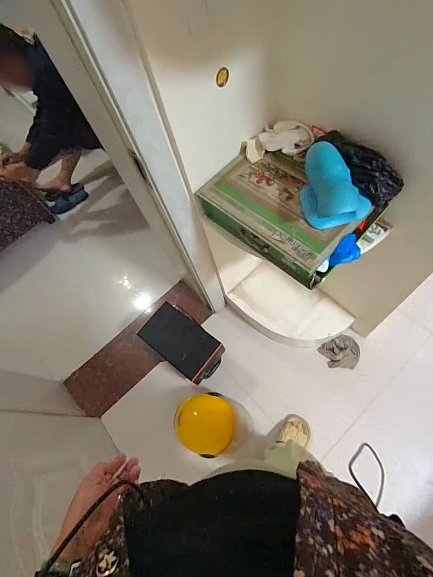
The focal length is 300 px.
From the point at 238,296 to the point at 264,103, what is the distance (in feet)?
2.584

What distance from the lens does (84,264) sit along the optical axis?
1.928m

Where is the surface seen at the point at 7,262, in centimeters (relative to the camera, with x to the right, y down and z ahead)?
(-123.5, -15.1, 176.3)

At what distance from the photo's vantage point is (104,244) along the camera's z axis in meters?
1.897

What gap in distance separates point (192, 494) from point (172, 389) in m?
0.934

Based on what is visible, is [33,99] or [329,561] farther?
[33,99]

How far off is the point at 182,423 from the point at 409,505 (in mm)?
838

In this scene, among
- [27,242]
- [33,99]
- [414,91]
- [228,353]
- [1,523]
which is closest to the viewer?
[1,523]

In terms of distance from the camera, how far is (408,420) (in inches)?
44.66

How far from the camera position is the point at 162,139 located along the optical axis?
0.666m

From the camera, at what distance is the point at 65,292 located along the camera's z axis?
193.7 cm

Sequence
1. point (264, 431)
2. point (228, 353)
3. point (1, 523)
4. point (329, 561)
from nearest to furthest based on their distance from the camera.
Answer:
1. point (329, 561)
2. point (1, 523)
3. point (264, 431)
4. point (228, 353)

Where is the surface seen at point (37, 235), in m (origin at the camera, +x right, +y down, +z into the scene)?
(-1.068, -0.319, 1.783)

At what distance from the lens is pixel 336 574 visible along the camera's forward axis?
0.192 metres

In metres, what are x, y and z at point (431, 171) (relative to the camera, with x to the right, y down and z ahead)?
(0.660, -0.360, 0.916)

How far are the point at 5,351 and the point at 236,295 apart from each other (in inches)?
58.16

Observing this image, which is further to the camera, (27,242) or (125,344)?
(27,242)

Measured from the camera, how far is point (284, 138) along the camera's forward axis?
790 mm

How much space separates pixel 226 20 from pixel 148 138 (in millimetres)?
264

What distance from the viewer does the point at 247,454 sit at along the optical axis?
112.5 cm

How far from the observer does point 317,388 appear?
1.264 meters

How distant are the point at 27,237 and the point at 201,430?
1496mm

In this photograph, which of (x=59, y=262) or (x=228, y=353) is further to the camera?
(x=59, y=262)
